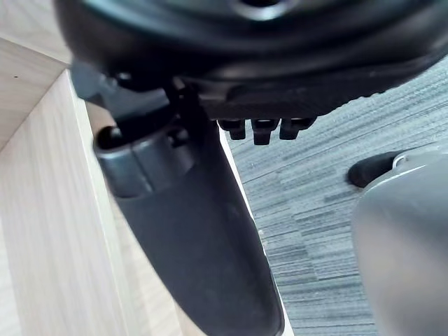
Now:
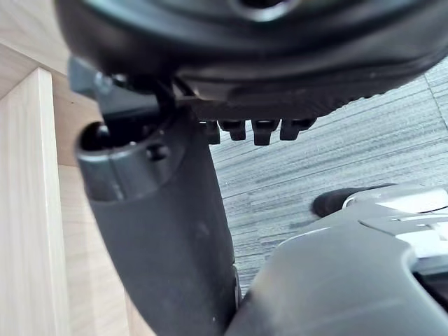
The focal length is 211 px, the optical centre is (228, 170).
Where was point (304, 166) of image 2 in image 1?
[334, 135]
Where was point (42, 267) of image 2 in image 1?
[101, 256]
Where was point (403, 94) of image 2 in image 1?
hidden
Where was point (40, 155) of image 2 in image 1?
[82, 153]
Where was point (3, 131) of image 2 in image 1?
[43, 136]
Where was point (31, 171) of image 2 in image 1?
[76, 169]
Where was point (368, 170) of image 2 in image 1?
[407, 130]
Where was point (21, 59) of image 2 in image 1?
[48, 62]
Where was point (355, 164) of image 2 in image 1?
[392, 126]
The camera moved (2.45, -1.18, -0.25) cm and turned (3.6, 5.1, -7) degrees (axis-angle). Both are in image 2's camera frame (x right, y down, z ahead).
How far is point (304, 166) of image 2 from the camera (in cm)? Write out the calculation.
Same point in image 1: (334, 135)
Lens distortion: small
Without the rotation = (334, 135) rotated by (-3.6, -5.1, 7) degrees = (313, 161)
Disparity in x = 313 - 304 = 9 px, too small to triangulate
Depth by eye ~ 59.2 cm
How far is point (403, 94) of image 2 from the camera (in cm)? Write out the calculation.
Same point in image 1: hidden, so can't triangulate
Depth by eye ~ 52.1 cm
